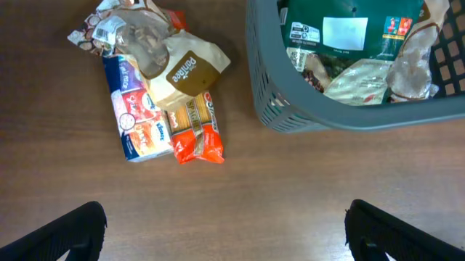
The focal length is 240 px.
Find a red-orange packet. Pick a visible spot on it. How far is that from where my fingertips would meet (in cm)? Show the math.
Where the fingertips would meet: pixel (231, 214), depth ≈ 9.5 cm
Red-orange packet: pixel (197, 144), depth ≈ 38.2 cm
Forward = object depth - fingertip depth = 38.2 - 9.5 = 28.7 cm
Right of the fingertips ≈ -5.7 cm
Down from the fingertips ≈ -1.2 cm
Total distance = √(forward² + right² + down²) = √(28.7² + (-5.7)² + (-1.2)²) = 29.3 cm
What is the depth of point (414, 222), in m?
0.429
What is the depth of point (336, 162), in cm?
44.0
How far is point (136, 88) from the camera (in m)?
0.382
